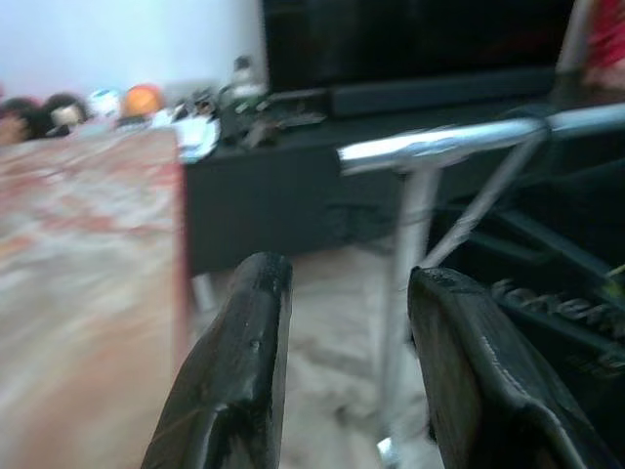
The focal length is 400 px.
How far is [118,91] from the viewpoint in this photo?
116.3 cm

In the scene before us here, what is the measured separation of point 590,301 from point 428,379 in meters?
0.435

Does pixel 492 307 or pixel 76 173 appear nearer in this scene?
pixel 492 307

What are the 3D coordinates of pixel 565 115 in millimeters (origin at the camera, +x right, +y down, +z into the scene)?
(171, -83, 271)

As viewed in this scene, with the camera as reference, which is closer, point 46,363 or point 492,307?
point 492,307

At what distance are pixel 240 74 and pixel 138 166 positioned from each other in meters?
0.836

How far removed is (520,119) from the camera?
0.268 metres

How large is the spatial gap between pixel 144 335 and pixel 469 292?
0.699 feet

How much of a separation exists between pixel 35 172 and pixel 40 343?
35.0 cm

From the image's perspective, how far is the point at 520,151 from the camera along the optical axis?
0.271 metres

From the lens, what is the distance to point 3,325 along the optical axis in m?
0.253

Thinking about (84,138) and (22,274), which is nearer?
(22,274)

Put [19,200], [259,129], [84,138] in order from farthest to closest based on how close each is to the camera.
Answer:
1. [259,129]
2. [84,138]
3. [19,200]

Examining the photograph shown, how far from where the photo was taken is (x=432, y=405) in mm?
83

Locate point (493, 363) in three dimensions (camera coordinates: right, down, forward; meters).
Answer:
(0.027, 0.020, 0.061)

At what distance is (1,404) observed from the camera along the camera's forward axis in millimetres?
204

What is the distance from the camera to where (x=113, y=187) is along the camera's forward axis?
435mm

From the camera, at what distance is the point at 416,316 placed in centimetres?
9.6

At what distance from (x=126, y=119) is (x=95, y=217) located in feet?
2.366

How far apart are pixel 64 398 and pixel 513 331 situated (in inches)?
8.74

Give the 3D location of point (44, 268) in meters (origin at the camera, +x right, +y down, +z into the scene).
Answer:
(-0.210, 0.025, 0.304)

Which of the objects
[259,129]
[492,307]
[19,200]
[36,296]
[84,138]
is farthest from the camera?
[259,129]

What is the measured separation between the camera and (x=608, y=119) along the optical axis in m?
0.277
